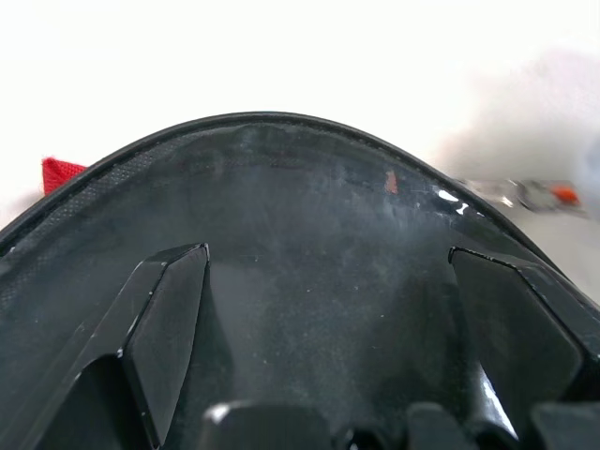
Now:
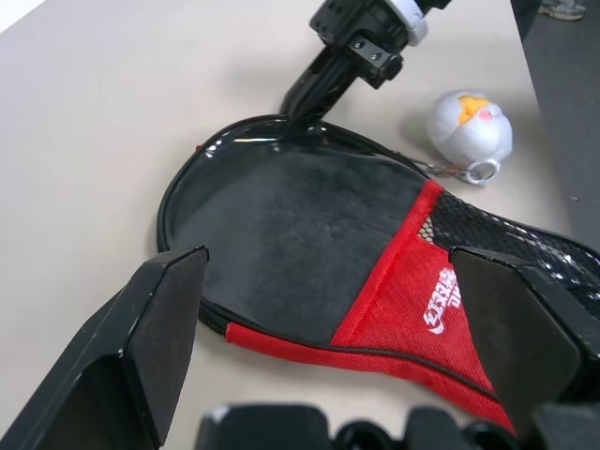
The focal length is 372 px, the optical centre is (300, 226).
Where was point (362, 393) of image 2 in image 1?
out of view
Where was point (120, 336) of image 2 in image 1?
on the gripper
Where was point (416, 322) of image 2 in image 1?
out of view
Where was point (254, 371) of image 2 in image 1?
out of view
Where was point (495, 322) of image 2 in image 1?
on the gripper
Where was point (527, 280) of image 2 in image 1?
on the gripper
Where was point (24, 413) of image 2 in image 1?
on the gripper
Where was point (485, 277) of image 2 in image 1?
on the gripper
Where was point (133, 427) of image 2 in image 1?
on the gripper
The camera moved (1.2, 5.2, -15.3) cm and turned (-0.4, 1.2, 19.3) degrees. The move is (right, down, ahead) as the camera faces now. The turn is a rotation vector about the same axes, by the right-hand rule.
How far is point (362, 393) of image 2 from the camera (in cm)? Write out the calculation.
Same point in image 1: out of view, so can't triangulate
Estimated depth ≈ 17.9 cm
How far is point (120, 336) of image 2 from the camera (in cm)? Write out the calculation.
Same point in image 1: it moves with the camera, so can't triangulate
Estimated depth ≈ 6.1 cm
